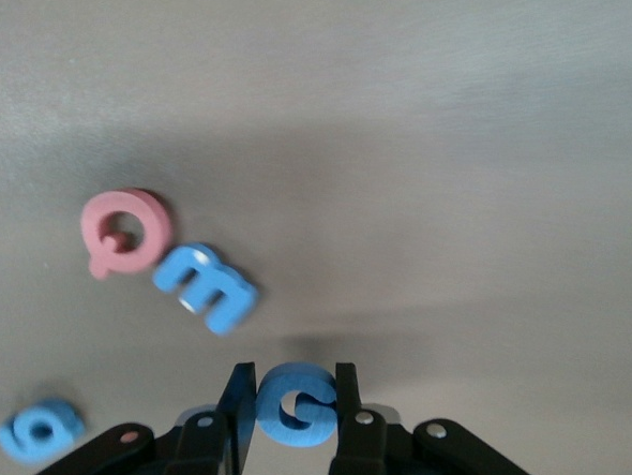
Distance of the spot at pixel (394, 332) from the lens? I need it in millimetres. 175
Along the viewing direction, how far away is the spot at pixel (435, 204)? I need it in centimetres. 16.0
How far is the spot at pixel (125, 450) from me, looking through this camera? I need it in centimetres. 10.3
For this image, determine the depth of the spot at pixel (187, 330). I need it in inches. 7.1
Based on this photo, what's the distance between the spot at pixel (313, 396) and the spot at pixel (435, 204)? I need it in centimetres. 8.4
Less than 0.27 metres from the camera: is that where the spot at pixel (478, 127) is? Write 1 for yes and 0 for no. 1
